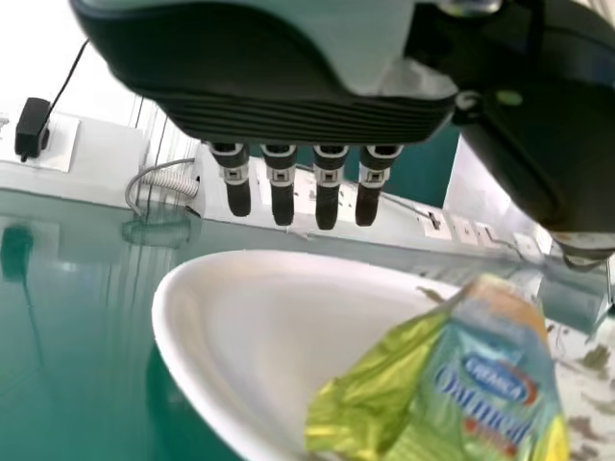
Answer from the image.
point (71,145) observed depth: 36 cm
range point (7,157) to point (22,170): 2 cm
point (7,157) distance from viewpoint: 31 cm
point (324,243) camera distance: 49 cm
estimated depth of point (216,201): 44 cm
